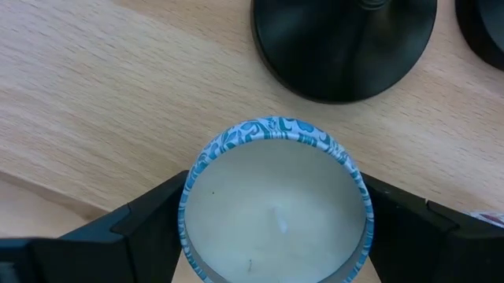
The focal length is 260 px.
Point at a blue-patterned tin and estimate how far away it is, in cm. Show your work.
Pixel: (276, 205)
Edges: (180, 199), (370, 199)
Span in the image = 370 − 180 = 190 px
Physical span ≈ 6.0 cm
Distance from the camera = focal length × physical span / span in the image = 260 × 6.0 / 190 = 8.2 cm
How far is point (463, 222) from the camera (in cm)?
6.3
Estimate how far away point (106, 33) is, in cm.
10.4
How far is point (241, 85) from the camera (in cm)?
10.6
